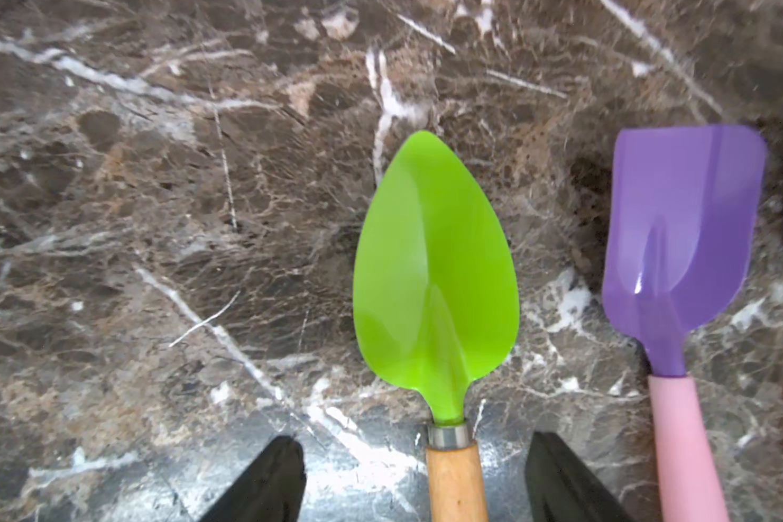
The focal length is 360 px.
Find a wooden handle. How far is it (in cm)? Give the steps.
Position in the image: (454, 466)
Edges: (431, 511), (485, 505)
Size in pixels = √((485 - 431)² + (511 - 505)²) = 54 px
Physical size ≈ 2.1 cm
Distance from the camera = focal length × physical size / size in pixels = 360 × 2.1 / 54 = 14.0 cm
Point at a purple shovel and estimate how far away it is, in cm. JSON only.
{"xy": [687, 173], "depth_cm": 14.8}
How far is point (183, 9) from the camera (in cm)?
15.7
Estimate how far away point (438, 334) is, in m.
0.16
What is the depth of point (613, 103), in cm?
17.2
